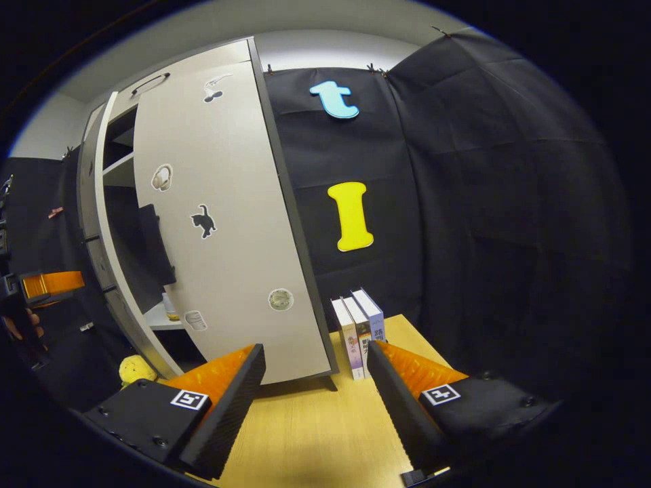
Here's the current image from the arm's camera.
Report the depth value at the shoe cabinet near <201, 224>. Report lengths in mm. Reply in plain English.

The shoe cabinet near <201, 224> is at a depth of 313 mm.

Please determine how far apart the shoe cabinet near <201, 224> and pixel <296, 405> are. Report lengths in mm. Reply in plain English.

Measured point to point, the shoe cabinet near <201, 224> and pixel <296, 405> are 544 mm apart.

What's the distance to pixel <327, 108> from the camera position? Report lengths in mm. Reply in plain English.

From the look of it, pixel <327, 108> is 739 mm from the camera.

Answer this for the image: pixel <418, 335> closer to the camera than pixel <428, 258>? True or false?

True.

depth check: pixel <431, 167> beyond pixel <296, 405>? True or false?

True.

How far is pixel <428, 258> away from pixel <431, 167>? Report lengths in mm. Reply in plain English.

A string stretched from pixel <428, 258> to pixel <431, 167> would measure 473 mm.

Length of the straight line joining pixel <416, 178> and pixel <375, 335>? Report lengths in mm. Reply in plain English.

The direct distance between pixel <416, 178> and pixel <375, 335> works out to 784 mm.

